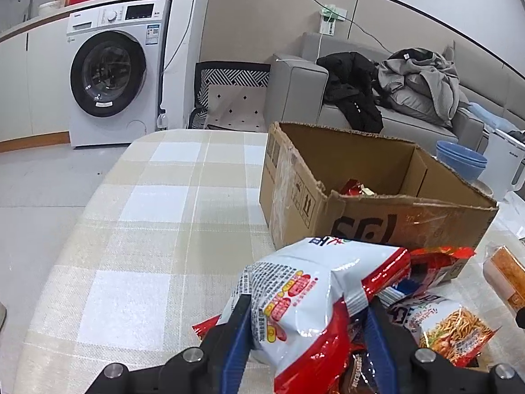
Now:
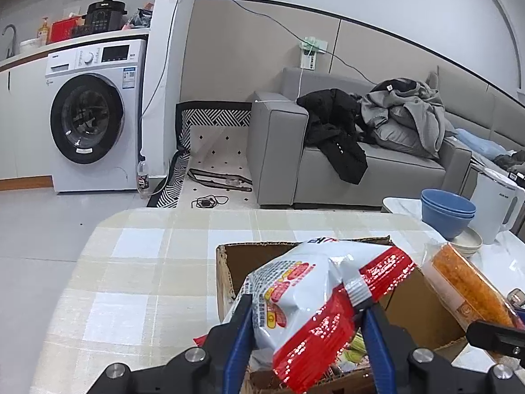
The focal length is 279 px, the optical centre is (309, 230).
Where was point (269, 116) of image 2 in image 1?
[290, 73]
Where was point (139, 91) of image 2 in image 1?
[162, 48]
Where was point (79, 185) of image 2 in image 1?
[96, 138]
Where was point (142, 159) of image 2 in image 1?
[162, 112]
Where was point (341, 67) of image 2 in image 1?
[359, 35]
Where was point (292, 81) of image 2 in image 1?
[311, 44]
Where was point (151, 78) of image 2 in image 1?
[174, 36]
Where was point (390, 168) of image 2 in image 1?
[404, 130]
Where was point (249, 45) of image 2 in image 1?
[270, 10]
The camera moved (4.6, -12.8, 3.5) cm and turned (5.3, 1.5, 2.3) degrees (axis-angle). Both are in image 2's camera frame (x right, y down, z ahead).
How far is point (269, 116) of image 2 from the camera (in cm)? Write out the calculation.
Same point in image 1: (290, 73)
Lens distortion: too large to triangulate
Depth ≈ 141.1 cm
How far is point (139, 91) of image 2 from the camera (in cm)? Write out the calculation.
Same point in image 1: (162, 48)
Lens distortion: too large to triangulate
Depth ≈ 126.9 cm
